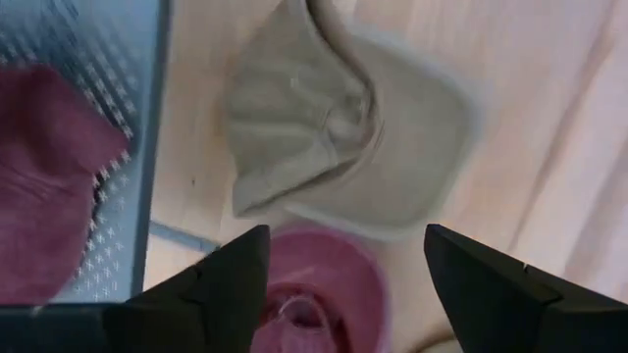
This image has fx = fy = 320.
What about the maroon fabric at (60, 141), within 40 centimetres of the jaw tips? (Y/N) Y
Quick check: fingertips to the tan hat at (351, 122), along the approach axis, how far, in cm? 19.5 centimetres
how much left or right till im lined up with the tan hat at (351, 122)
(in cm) Right: 2.1 centimetres
